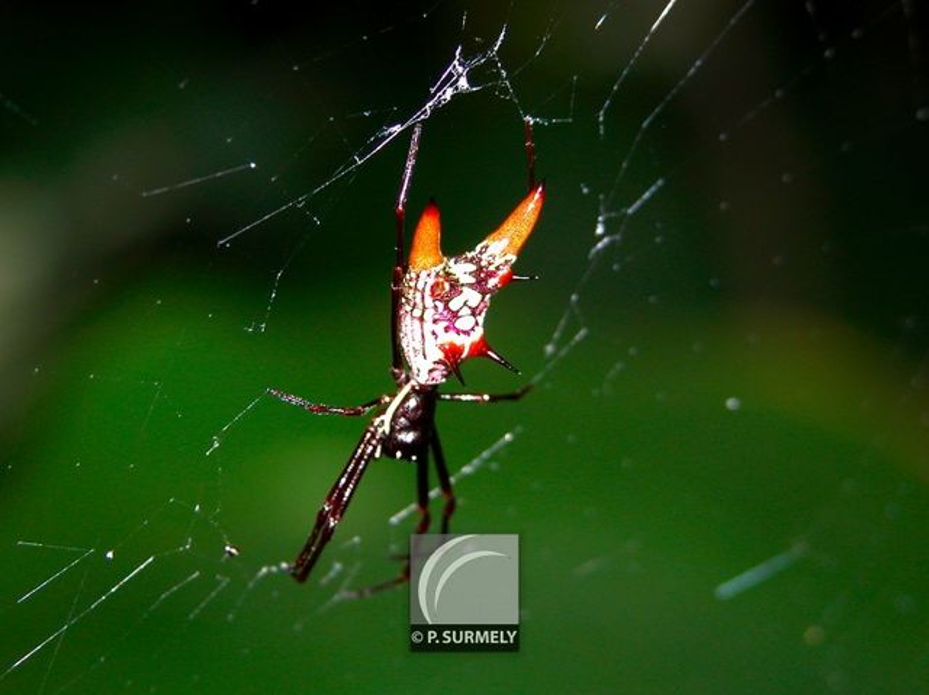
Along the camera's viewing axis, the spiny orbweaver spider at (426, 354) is 72 millimetres out.
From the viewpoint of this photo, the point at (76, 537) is 74 millimetres away.
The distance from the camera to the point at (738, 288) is 103 millimetres.
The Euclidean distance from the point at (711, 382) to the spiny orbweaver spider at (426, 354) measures 33 millimetres.
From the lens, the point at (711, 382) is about 97 millimetres away.
